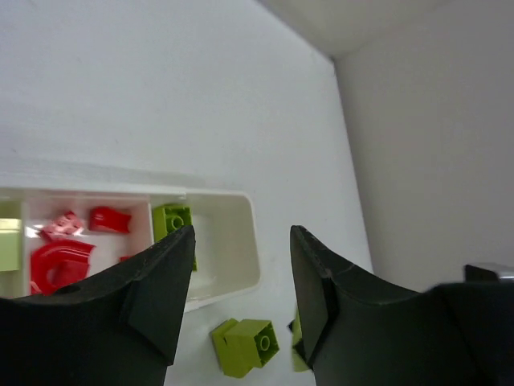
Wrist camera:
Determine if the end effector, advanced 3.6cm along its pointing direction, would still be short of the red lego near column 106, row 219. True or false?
True

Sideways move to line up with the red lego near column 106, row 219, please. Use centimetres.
Something like 11.6cm left.

